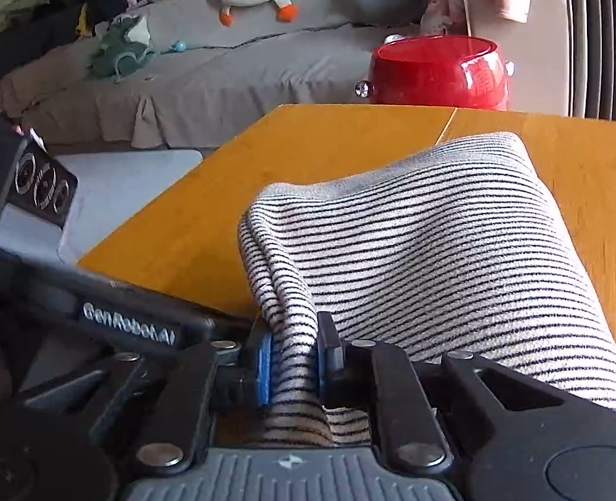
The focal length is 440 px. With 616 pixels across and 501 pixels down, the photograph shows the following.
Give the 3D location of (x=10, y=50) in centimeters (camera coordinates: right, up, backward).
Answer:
(-178.7, 117.3, -201.9)

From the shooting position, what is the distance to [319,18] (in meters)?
1.587

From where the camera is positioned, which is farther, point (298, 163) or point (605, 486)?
point (298, 163)

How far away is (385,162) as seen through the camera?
0.449 m

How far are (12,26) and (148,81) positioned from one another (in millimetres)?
1552

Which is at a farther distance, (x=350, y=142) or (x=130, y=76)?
(x=130, y=76)

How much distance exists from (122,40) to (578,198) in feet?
7.358

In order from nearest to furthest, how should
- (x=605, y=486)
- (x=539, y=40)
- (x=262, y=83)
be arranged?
1. (x=605, y=486)
2. (x=539, y=40)
3. (x=262, y=83)

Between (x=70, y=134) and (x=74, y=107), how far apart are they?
0.163m

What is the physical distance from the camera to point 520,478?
0.052 m

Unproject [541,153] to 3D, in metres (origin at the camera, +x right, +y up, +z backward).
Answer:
(0.243, 0.097, -0.407)

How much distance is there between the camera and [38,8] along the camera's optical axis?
2.280m

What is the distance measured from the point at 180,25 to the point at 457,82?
1766mm

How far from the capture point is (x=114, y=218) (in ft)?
2.456

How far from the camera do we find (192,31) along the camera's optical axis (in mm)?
1914

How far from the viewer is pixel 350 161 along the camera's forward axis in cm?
46.6

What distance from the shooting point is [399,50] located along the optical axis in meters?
0.722
